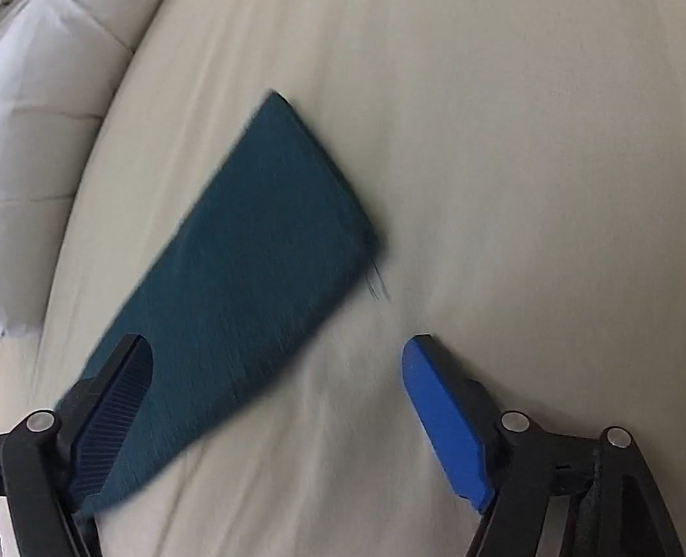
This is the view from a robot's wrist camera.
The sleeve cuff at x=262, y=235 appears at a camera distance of 177mm.
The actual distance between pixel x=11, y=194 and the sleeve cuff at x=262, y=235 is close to 411mm.
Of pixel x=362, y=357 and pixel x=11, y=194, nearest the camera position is pixel x=362, y=357.
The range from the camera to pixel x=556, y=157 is 105mm.
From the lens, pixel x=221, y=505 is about 161mm away.
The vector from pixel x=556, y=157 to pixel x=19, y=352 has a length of 940mm.
